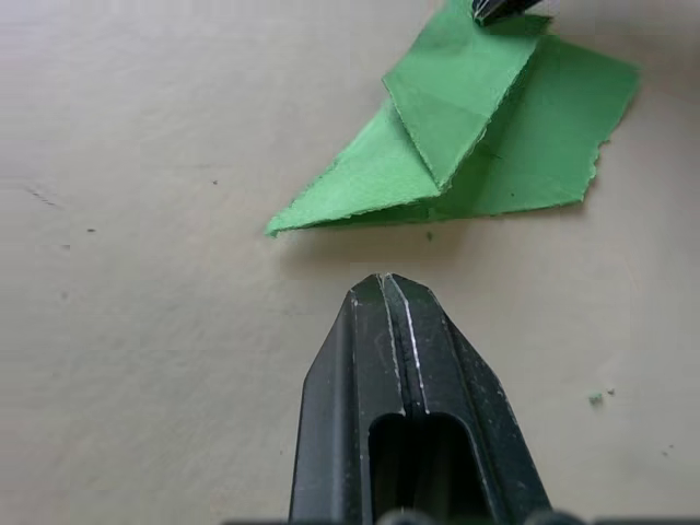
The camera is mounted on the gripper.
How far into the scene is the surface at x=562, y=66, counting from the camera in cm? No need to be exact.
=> 17
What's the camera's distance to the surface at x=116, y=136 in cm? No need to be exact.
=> 13
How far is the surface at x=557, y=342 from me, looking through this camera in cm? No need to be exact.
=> 12
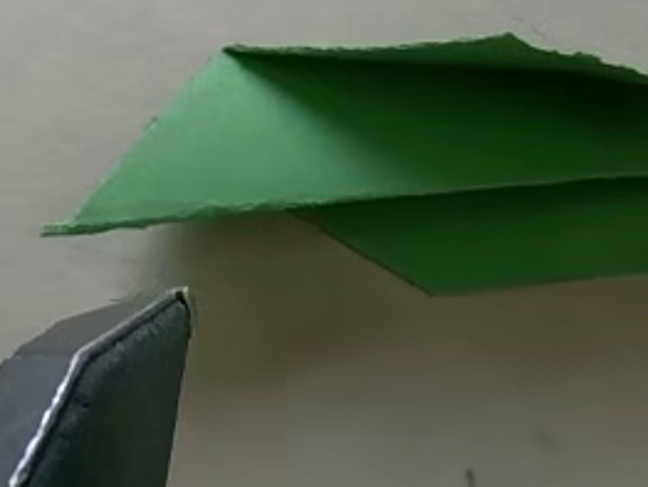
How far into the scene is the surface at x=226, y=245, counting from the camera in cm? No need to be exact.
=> 18
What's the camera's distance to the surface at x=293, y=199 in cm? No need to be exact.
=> 17
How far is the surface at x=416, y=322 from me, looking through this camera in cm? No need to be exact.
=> 18
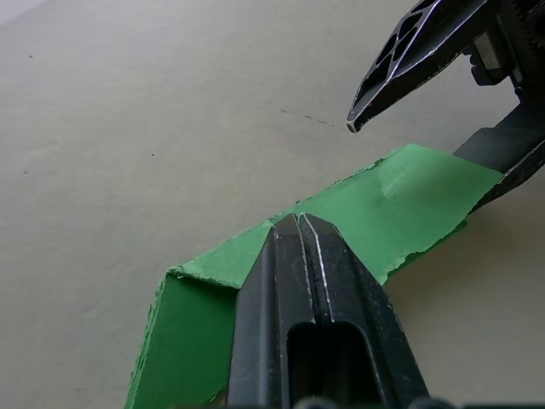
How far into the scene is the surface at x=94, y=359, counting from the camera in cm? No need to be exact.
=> 9
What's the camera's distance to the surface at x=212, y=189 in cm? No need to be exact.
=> 13
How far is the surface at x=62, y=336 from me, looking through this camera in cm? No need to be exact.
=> 9
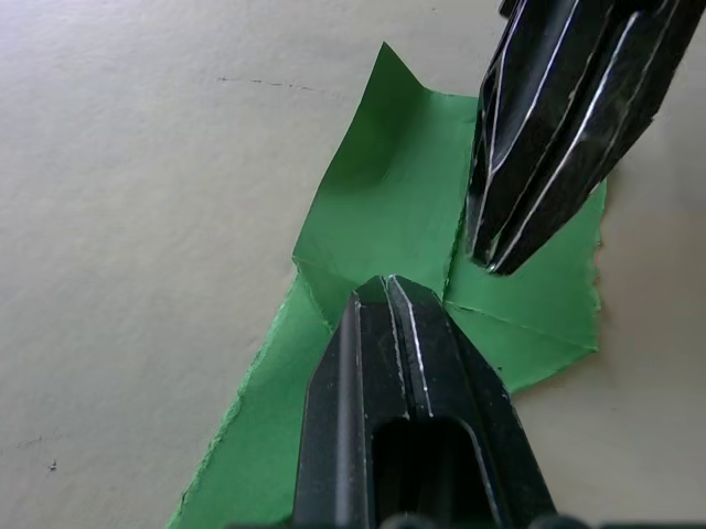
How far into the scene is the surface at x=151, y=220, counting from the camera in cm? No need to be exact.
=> 12
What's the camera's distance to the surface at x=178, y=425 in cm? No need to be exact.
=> 9
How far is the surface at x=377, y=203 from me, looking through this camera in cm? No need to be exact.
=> 12
